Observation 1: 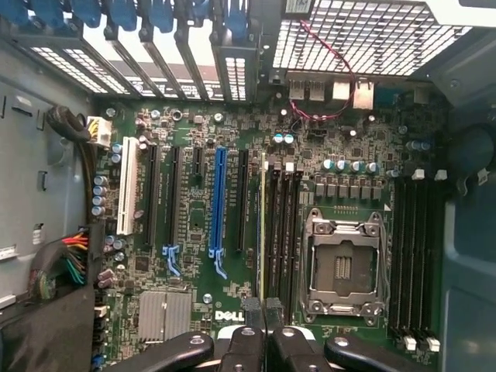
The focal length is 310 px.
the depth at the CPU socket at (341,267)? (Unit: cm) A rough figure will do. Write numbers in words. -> Twenty-seven centimetres
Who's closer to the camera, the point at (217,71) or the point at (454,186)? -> The point at (217,71)
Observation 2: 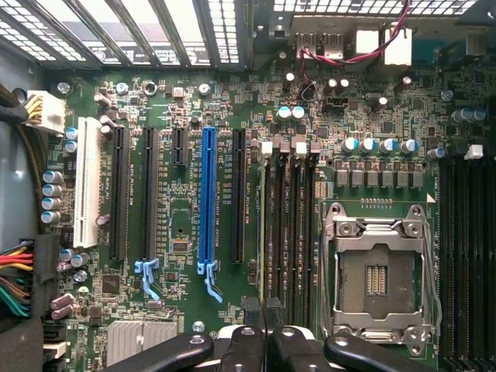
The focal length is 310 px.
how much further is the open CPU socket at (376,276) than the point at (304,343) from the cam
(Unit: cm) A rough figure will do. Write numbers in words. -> Twelve centimetres
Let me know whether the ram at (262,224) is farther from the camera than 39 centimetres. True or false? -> False
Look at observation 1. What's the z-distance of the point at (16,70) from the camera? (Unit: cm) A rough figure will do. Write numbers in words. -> Nineteen centimetres
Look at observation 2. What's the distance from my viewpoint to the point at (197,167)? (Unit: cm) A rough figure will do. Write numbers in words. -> Twenty-one centimetres
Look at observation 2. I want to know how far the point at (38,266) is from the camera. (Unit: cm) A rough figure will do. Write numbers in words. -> Nineteen centimetres
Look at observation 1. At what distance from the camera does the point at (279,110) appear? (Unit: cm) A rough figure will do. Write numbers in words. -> Twenty-eight centimetres
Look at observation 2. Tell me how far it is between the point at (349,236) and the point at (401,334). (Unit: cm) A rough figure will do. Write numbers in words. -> Seven centimetres
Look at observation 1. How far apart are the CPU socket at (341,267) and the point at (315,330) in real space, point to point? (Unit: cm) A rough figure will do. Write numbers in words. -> Six centimetres
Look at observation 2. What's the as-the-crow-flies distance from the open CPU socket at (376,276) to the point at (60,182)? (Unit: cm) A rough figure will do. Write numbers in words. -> Twenty-three centimetres
